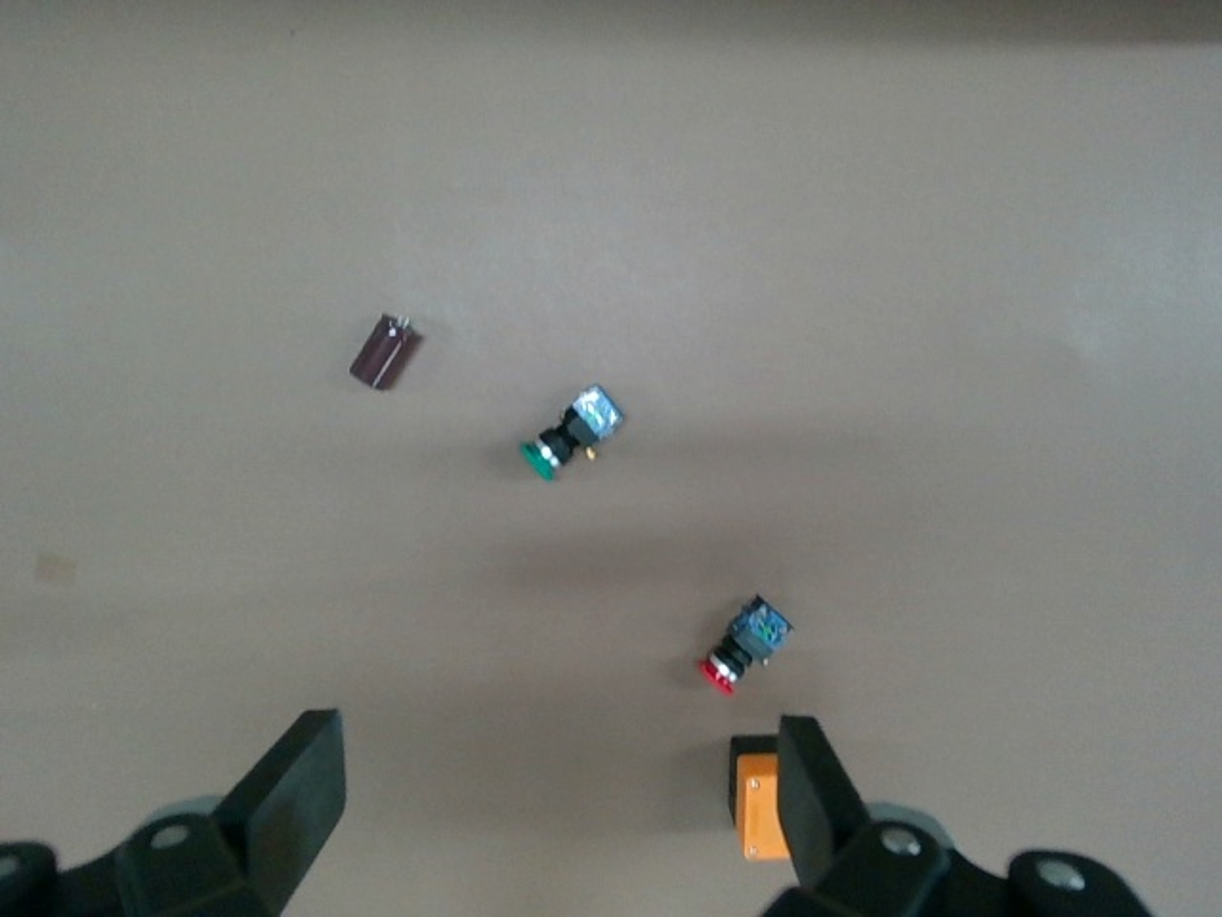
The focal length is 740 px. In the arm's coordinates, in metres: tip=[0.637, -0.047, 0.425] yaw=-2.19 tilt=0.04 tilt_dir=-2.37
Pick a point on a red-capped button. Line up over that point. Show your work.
Red-capped button: at (745, 640)
Going straight down, the gripper lands at: (575, 471)
Gap right in the image ≈ 0.132 m
Gap up in the image ≈ -0.135 m
Image right, in the arm's axes = (cos(yaw), sin(yaw)) = (cos(-2.19), sin(-2.19)) = (-0.580, -0.814)
Image up, in the arm's axes = (-sin(yaw), cos(yaw)) = (0.814, -0.580)
Move = gap right × image right + gap up × image up = 0.132 × (-0.580, -0.814) + (-0.135) × (0.814, -0.580) = (-0.186, -0.029) m
Target = tip + move = (0.637, -0.047) + (-0.186, -0.029) = (0.451, -0.076) m
Distance to move = √((-0.186)² + (-0.029)²) = 0.188 m
Lined up before the move (within 0.02 m)? 0.188 ≥ 0.02, so no
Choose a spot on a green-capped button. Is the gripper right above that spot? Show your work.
Green-capped button: at (569, 432)
Going straight down, the gripper lands at: (575, 471)
Gap right in the image ≈ -0.004 m
Gap up in the image ≈ 0.033 m
Image right, in the arm's axes = (cos(yaw), sin(yaw)) = (cos(-2.19), sin(-2.19)) = (-0.580, -0.814)
Image up, in the arm's axes = (-sin(yaw), cos(yaw)) = (0.814, -0.580)
Move = gap right × image right + gap up × image up = -0.004 × (-0.580, -0.814) + 0.033 × (0.814, -0.580) = (0.029, -0.016) m
Target = tip + move = (0.637, -0.047) + (0.029, -0.016) = (0.666, -0.063) m
Distance to move = √(0.029² + (-0.016)²) = 0.033 m
Lined up (within 0.02 m)? 0.033 ≥ 0.02, so no
